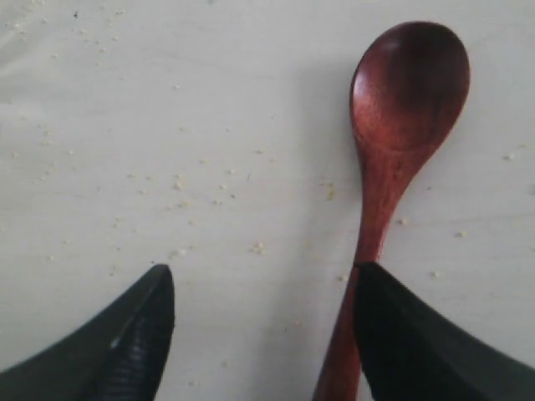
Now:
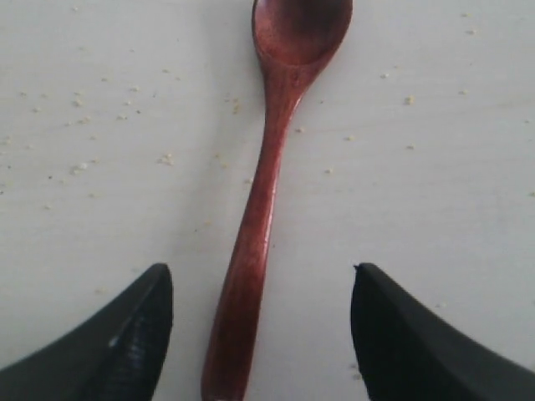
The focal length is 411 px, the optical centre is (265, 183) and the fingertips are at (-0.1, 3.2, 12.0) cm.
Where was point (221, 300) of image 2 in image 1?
out of view
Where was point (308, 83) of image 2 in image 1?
[412, 174]
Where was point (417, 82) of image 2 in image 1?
out of view
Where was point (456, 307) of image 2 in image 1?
out of view
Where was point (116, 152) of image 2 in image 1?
[211, 238]
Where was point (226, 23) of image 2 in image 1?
[324, 96]
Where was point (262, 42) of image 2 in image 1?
[360, 123]
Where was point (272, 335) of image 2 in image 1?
out of view
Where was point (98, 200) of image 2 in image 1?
[193, 288]
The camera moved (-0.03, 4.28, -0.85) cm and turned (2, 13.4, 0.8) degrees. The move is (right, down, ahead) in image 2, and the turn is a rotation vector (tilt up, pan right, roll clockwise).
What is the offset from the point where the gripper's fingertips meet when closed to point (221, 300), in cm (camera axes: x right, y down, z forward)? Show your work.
In image 1: out of view, so can't triangulate
Estimated depth ≈ 14.3 cm
Right of the camera = (x - centre x) × depth / focal length = (221 - 265) × 14.3 / 411 = -1.5 cm
Down from the camera = (y - centre y) × depth / focal length = (300 - 183) × 14.3 / 411 = 4.1 cm
From the fingertips = (right, down, depth) - fingertips = (-1.5, 4.1, 14.3) - (-0.1, 3.2, 12.0) = (-1.4, 0.9, 2.3) cm
Would the fingertips close on that exact spot? no
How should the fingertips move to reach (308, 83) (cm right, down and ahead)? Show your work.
In image 1: (412, 174)
Lens distortion: small
Corrected for the turn = (412, 174) rotated by (-2, -13.4, -0.8) degrees = (310, 187)
Shift in y = 187 - 83 = 104 px
Pixels from centre = 187 - 183 = 4 px
Depth = (focal length × move down - pixels from centre × move ahead) / shift = (411 × 4.28 - 4 × (-0.85)) / 104 = (1759.08 - (-3.4)) / 104 = 1762.48 / 104 = 16.9 cm
Right of the camera = (x - centre x) × depth / focal length = (308 - 265) × 16.9 / 411 = 1.8 cm
Down from the camera = (y - centre y) × depth / focal length = (83 - 183) × 16.9 / 411 = -4.1 cm
From the fingertips = (right, down, depth) - fingertips = (1.8, -4.1, 16.9) - (-0.1, 3.2, 12.0) = (1.9, -7.3, 4.9) cm
Would the fingertips close on that exact spot? no
